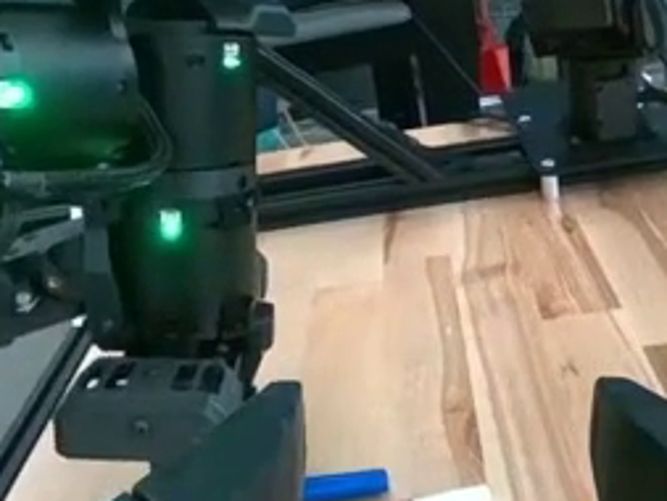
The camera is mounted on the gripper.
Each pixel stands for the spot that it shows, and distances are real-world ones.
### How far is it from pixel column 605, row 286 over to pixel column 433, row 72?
601 millimeters.

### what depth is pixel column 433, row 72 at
1037 millimeters.

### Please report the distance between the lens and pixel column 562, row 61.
616 millimeters.

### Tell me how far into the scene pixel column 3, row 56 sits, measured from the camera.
237 millimeters.

